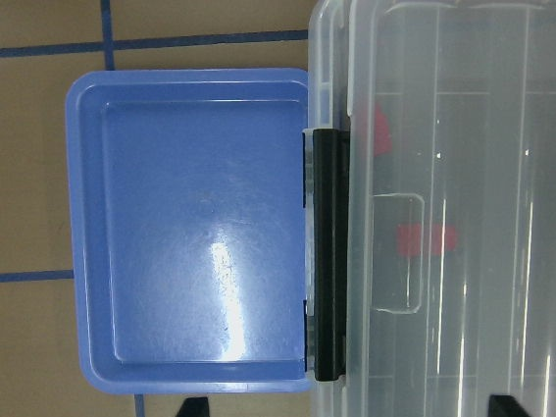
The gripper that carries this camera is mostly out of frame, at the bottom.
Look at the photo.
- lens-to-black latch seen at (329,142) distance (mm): 311
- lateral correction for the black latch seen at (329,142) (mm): left by 3
